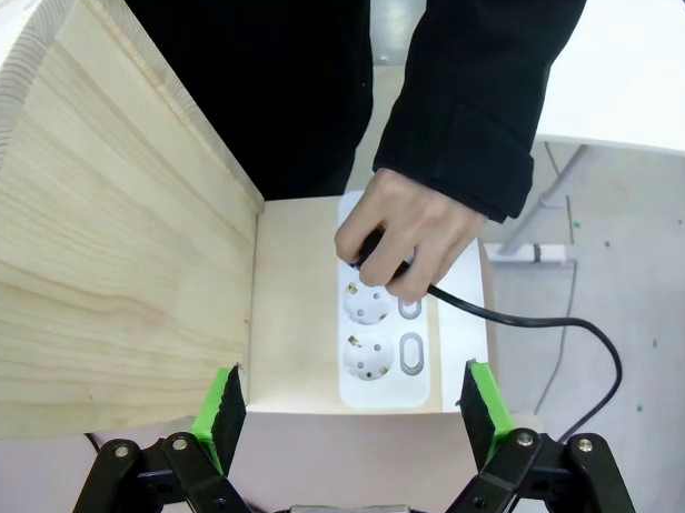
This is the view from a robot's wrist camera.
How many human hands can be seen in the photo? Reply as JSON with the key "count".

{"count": 1}

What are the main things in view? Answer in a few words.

Power strip, hand, black cable, wooden boards, gripper jaws

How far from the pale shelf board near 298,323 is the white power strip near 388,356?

That's roughly 9.4 cm.

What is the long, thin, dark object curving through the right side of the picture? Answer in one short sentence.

It is a black cable.

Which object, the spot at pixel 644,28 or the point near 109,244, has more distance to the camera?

The spot at pixel 644,28 is more distant.

